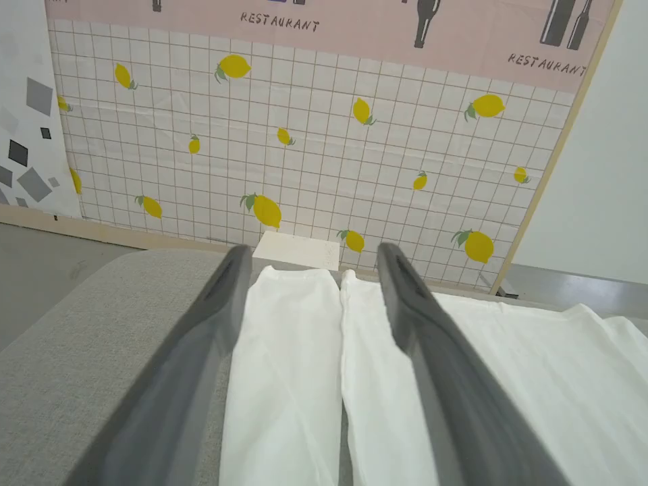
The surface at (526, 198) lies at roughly eighty-seven centimetres from the camera.
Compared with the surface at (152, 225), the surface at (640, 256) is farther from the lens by sixteen centimetres.
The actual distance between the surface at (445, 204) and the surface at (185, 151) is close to seventy centimetres.
